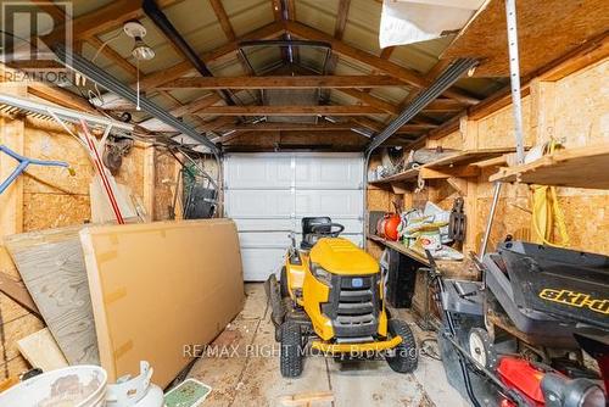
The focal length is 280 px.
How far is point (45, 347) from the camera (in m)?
1.70
